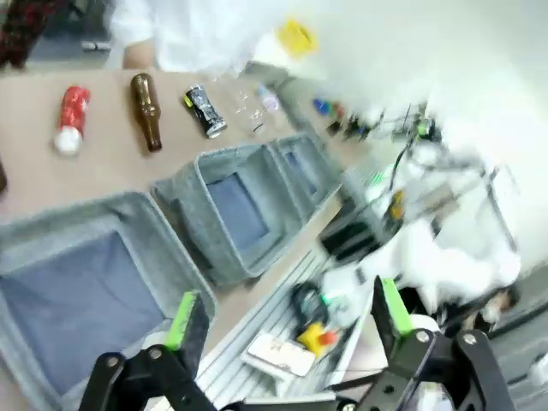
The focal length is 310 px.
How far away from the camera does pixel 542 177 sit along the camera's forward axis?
2.46 m

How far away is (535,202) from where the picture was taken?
257.4 cm

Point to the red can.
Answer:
(73, 116)

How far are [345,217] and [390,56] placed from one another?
6.178 feet

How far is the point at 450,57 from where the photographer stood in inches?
99.79

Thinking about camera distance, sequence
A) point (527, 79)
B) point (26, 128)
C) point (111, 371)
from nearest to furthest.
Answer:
point (111, 371), point (26, 128), point (527, 79)

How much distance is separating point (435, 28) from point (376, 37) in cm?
64.7

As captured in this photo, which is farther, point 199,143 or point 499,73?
point 499,73

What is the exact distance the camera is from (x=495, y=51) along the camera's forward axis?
2288 millimetres

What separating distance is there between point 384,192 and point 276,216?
1.55m

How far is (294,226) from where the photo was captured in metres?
0.72

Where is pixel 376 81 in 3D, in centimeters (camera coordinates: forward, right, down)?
(294.6, 107.1, -134.1)

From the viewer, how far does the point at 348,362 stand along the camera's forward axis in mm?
870

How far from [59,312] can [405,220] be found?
8.133 ft

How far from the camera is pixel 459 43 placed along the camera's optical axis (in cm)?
243.7

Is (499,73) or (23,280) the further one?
(499,73)

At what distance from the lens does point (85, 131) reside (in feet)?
1.49

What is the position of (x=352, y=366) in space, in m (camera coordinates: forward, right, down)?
(0.862, 0.244, 0.487)
